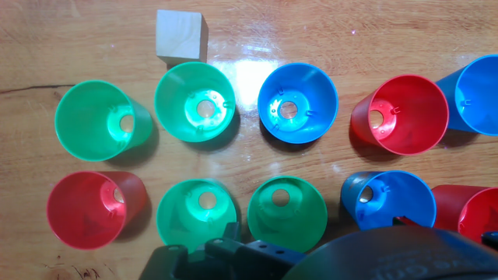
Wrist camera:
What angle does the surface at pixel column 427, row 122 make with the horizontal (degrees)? 85°.
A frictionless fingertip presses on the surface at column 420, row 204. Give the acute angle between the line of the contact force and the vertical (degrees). 86°.
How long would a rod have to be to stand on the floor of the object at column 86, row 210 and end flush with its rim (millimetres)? 93 mm.
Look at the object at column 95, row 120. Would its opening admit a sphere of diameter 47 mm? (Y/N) Y.
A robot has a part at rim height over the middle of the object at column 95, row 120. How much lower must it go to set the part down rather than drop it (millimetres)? 94 mm.
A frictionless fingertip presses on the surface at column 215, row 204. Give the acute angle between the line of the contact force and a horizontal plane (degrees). 84°.
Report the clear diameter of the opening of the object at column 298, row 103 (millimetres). 69 mm.
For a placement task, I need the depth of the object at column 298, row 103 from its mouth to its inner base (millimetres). 90 mm.
